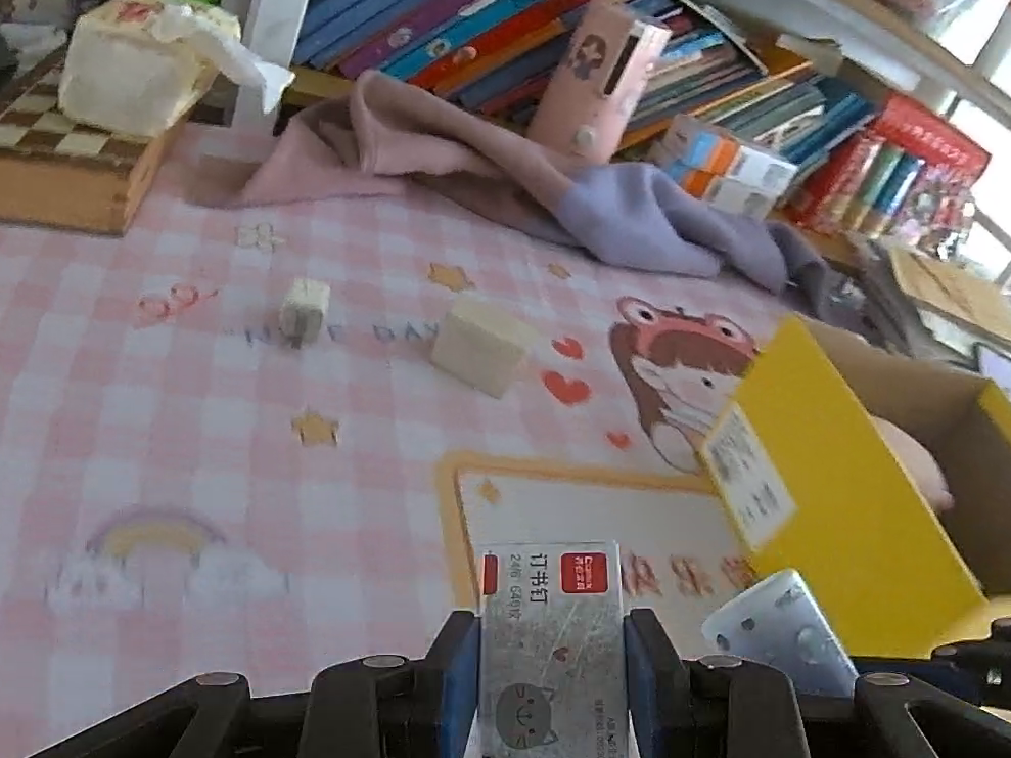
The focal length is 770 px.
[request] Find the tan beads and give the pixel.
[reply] Not found.
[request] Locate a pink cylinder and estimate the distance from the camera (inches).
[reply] 598,82, 25.3 inches
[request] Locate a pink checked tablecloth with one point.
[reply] 46,455
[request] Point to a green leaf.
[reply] Green leaf not found.
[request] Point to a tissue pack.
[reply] 138,67
